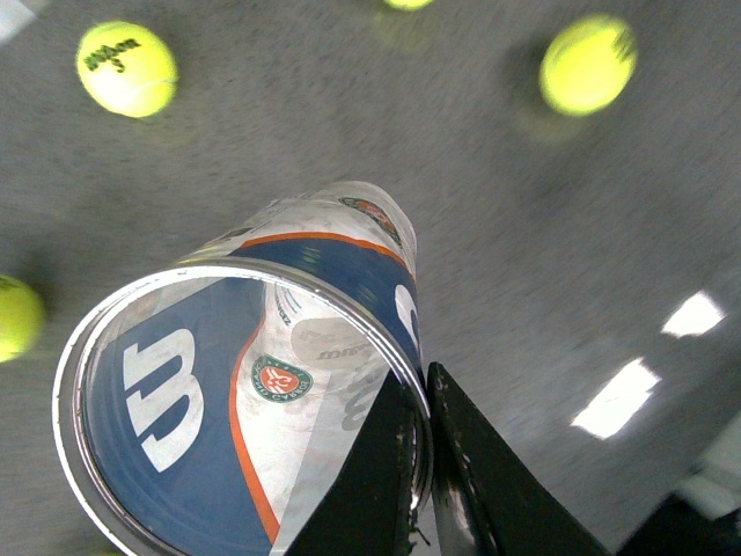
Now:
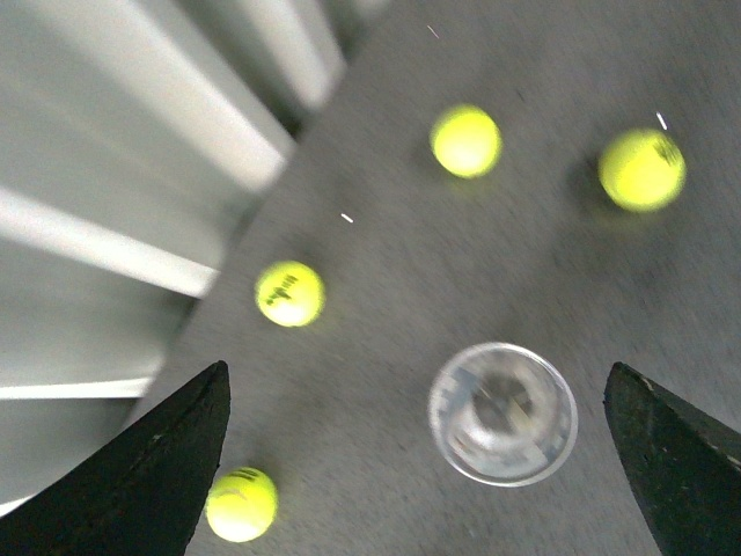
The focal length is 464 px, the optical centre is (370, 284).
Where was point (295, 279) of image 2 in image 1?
[136, 45]
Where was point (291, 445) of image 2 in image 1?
[81, 266]
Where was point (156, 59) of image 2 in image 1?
out of view
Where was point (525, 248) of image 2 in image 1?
[434, 115]
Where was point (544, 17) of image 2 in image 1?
out of view
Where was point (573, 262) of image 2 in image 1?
[480, 148]
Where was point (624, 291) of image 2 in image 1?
[521, 196]
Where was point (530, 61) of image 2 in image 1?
out of view
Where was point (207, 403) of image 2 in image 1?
on the gripper
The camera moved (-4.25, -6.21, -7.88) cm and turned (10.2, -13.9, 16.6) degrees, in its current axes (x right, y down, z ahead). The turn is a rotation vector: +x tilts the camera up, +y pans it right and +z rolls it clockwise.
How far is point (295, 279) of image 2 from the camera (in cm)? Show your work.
Same point in image 1: (136, 45)
Lens distortion: small
Without the rotation = (136, 45) rotated by (-10.2, 13.9, -16.6) degrees = (234, 207)
Shift in y = 207 - 279 = -72 px
Pixels from centre = 207 - 284 = -77 px
Depth = (focal length * move down - pixels from centre * move ahead) / shift = (464 * (-6.21) - (-77) * (-7.88)) / (-72) = (-2881.44 - 606.76) / (-72) = -3488.2 / (-72) = 48.4 cm
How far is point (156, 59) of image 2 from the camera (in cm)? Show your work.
Same point in image 1: out of view, so can't triangulate
Depth: about 36.8 cm
